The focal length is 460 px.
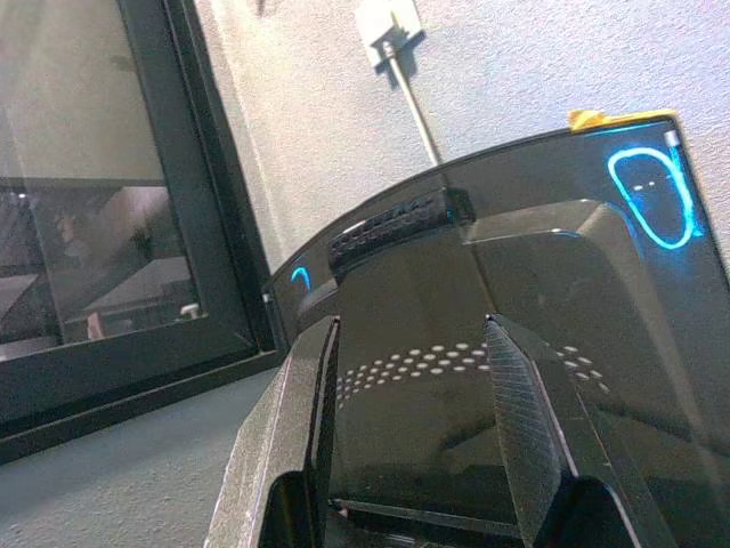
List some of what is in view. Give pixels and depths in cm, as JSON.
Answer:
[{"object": "wall socket", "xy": [382, 23], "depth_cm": 60.8}]

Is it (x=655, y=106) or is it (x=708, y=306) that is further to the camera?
(x=655, y=106)

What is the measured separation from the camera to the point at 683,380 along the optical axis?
0.904 ft

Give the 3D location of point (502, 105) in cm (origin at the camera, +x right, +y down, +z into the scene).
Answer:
(15.3, -18.3, 51.6)

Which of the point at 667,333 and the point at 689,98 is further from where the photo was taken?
the point at 689,98

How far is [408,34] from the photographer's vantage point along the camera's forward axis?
1.915 ft

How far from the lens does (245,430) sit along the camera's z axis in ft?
0.245

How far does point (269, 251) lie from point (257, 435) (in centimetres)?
78.6

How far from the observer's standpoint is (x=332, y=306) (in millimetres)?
480

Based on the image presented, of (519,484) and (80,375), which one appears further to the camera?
(80,375)

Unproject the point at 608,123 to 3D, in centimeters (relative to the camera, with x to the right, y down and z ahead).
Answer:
(15.0, -9.0, 28.4)

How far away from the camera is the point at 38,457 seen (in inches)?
21.12

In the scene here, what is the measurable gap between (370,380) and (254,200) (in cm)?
50.3

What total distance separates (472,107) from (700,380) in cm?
37.7

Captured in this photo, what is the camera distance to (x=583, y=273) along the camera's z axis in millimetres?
302

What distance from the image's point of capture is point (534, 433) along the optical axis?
0.079 m

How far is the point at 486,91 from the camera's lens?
52.7cm

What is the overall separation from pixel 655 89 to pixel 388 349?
1.110ft
